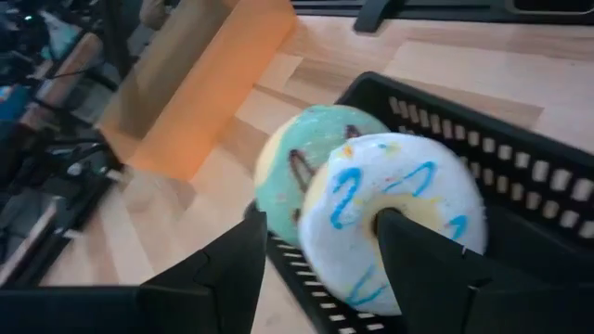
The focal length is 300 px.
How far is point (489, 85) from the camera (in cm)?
18.6
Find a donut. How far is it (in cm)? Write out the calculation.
Pixel: (396, 171)
Endpoints: (314, 270), (460, 162)
Span in pixels = sqrt((460 - 314)**2 + (270 - 162)**2) = 182 px
Real span ~ 7.6 cm
Depth = focal length * real span / span in pixels = 300 * 7.6 / 182 = 12.5 cm
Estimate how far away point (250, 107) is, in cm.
33.2
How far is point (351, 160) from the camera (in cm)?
12.4
